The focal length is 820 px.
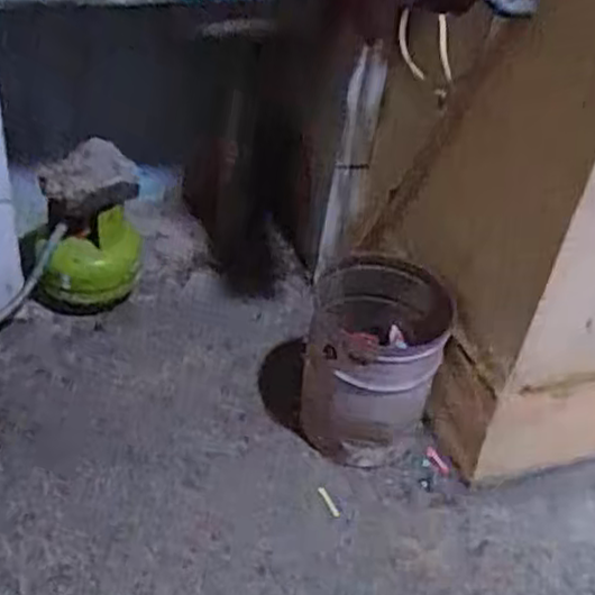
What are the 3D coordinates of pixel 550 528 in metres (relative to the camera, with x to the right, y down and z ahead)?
(0.518, 0.472, 1.670)

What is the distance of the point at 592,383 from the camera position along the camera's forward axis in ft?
5.569

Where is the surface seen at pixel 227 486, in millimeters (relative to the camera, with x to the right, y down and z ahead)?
(-142, 383, 1660)

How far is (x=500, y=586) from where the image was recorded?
1.556 m

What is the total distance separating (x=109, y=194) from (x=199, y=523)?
824 mm

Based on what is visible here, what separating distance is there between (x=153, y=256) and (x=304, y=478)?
81.6 cm

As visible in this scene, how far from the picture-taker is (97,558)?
149.0 centimetres

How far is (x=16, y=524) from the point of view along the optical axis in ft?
5.185

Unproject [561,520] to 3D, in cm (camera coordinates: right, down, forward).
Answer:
(54.6, 46.0, 168.6)

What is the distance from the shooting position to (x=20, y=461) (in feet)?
5.654

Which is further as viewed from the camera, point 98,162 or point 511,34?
point 98,162

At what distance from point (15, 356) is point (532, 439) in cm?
116.9

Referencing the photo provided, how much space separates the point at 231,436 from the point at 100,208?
0.625m

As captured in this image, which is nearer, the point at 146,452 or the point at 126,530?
the point at 126,530

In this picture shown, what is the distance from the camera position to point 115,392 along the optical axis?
185.1 centimetres

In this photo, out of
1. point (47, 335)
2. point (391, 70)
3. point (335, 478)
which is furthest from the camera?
point (391, 70)

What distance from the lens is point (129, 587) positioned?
1.445 meters

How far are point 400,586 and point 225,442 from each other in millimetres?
461

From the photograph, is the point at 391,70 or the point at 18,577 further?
the point at 391,70

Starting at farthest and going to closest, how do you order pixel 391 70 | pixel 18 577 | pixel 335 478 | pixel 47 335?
pixel 391 70
pixel 47 335
pixel 335 478
pixel 18 577

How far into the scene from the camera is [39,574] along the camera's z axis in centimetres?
148.2

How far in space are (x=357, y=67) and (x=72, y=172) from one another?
67.5cm

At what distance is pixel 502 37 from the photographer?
145.3cm
